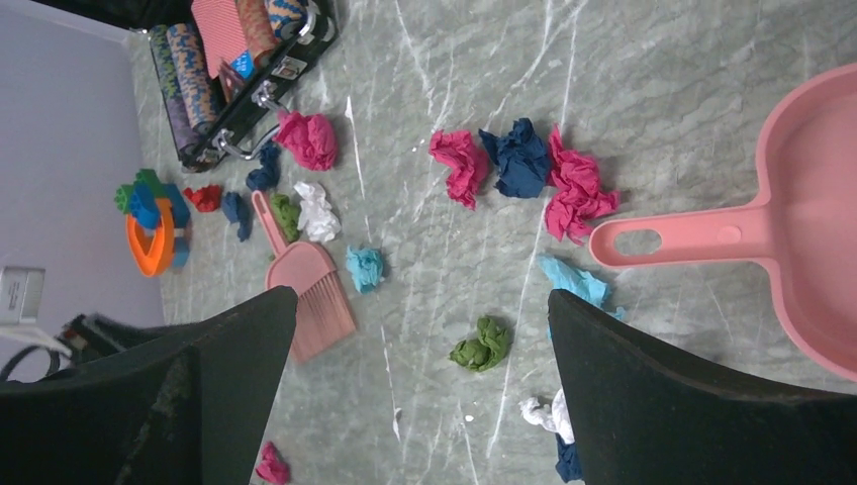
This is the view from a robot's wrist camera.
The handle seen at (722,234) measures 25 millimeters across.
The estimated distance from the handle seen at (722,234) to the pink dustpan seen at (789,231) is 39 millimeters.
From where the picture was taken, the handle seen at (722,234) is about 215 millimeters away.
